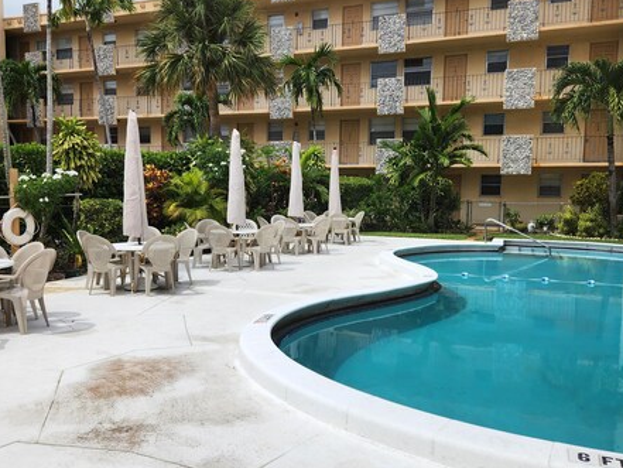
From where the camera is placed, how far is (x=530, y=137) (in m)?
24.9

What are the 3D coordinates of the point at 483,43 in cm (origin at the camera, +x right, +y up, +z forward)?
(835, 924, 2696)

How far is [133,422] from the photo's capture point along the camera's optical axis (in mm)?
4090

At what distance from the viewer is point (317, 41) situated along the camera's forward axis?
2916cm

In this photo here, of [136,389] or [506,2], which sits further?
[506,2]

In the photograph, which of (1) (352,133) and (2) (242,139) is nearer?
(2) (242,139)

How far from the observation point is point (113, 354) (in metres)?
5.77

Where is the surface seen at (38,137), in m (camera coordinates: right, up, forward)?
(-16.22, 5.71, 32.63)

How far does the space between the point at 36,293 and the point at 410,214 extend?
19.1 metres

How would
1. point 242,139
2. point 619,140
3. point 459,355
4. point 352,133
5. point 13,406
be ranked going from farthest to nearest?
point 352,133 > point 619,140 > point 242,139 > point 459,355 > point 13,406

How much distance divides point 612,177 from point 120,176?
59.3ft

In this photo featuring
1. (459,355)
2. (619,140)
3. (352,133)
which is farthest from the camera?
(352,133)

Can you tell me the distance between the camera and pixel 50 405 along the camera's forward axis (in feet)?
14.3

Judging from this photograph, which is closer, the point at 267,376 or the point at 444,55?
the point at 267,376

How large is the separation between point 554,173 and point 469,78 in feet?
19.9

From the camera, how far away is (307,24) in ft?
99.5

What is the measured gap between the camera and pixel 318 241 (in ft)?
50.6

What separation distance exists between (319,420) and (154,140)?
3180 centimetres

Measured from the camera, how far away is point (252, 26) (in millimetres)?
22074

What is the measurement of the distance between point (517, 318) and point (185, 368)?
6.02 metres

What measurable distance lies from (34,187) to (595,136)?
22.8m

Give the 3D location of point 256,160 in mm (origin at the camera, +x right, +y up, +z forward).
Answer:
(-2193, 2918, 21931)

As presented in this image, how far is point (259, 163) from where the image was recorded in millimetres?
21433
